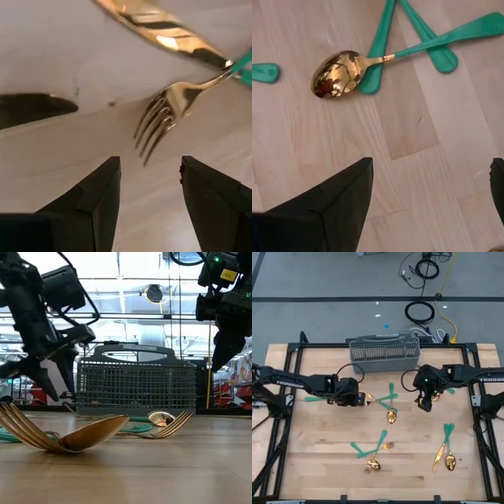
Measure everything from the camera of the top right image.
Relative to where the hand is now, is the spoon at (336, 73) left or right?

left

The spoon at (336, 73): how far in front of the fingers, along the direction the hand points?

0.12 m

